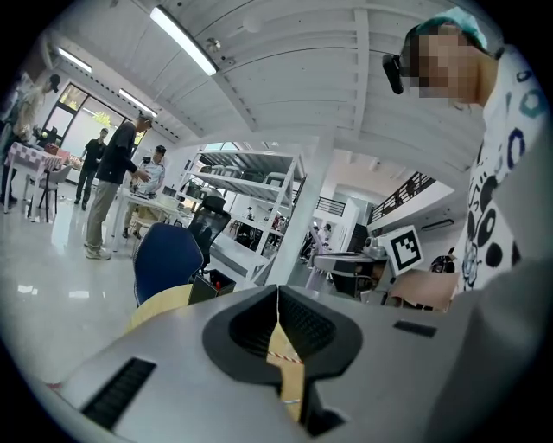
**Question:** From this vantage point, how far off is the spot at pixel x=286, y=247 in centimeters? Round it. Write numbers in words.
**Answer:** one hundred sixty-four centimetres

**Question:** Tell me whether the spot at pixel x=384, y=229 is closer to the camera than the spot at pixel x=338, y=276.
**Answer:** nope

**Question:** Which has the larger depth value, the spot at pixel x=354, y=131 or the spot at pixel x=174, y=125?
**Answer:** the spot at pixel x=174, y=125

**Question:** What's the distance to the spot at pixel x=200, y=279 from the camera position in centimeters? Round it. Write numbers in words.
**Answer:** thirty-one centimetres

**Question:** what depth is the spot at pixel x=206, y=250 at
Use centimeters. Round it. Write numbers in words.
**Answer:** one hundred twenty-six centimetres

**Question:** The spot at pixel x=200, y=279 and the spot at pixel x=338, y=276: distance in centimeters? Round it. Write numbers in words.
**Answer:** thirty-four centimetres

